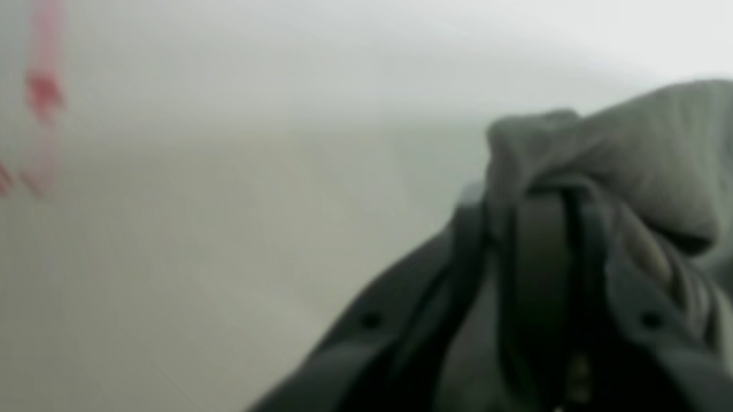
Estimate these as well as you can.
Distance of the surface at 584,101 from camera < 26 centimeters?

No

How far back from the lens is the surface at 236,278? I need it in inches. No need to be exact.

11 inches

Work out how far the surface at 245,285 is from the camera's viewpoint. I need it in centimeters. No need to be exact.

28 centimeters

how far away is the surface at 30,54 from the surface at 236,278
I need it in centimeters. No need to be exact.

12 centimeters

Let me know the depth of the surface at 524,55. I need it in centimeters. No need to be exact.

34 centimeters

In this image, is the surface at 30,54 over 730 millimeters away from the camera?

No

